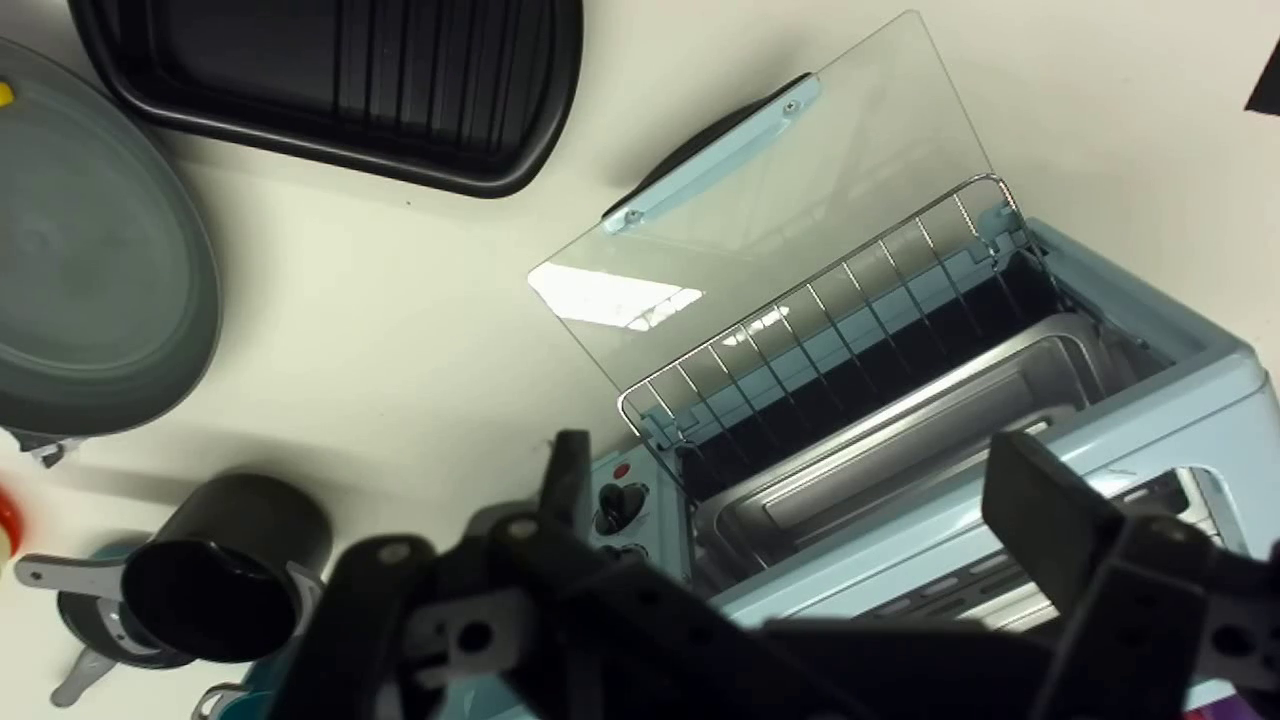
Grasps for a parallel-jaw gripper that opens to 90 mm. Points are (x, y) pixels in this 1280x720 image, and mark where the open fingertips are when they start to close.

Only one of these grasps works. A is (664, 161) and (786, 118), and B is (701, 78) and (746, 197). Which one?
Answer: B

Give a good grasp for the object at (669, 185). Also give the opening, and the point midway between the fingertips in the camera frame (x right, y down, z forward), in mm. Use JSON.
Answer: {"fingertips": [[684, 119], [726, 183]], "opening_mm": 44, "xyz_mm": [36, -119, 416]}

